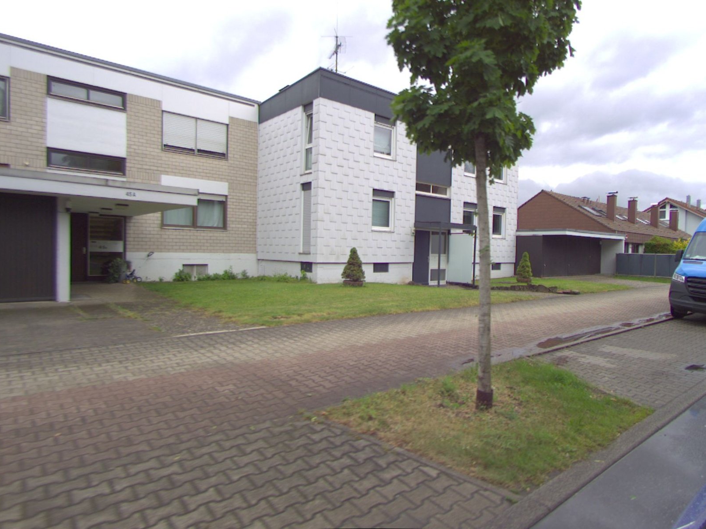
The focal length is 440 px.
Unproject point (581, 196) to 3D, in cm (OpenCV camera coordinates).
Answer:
(2057, -588, 3838)

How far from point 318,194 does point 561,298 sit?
27.9ft

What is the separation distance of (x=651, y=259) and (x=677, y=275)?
54.0 feet

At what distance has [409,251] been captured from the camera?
17.9 meters

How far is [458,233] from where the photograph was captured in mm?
19217

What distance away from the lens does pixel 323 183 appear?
599 inches

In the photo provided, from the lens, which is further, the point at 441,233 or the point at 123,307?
the point at 441,233

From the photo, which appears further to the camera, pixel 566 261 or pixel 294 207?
pixel 566 261

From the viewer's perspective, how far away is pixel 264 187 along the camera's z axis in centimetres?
1820

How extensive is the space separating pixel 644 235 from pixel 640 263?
11.9m

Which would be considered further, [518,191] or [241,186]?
[518,191]

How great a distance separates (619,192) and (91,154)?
35867 millimetres

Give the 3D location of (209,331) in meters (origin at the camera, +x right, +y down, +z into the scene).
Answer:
(-2.24, 1.01, 7.01)

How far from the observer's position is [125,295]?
1142 cm

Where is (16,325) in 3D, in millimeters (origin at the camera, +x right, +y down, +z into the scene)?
(-5310, 935, 7206)

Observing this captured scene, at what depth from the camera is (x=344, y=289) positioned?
12.5 metres

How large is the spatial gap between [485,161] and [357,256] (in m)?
9.33

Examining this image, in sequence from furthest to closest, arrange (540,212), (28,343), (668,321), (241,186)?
1. (540,212)
2. (241,186)
3. (668,321)
4. (28,343)

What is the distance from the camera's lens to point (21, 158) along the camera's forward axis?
13.9m

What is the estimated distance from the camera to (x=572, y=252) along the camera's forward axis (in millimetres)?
23732

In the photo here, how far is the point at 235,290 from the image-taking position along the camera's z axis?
12369mm

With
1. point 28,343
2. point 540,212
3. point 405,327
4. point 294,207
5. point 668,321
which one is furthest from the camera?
point 540,212

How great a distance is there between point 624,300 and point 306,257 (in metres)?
10.4
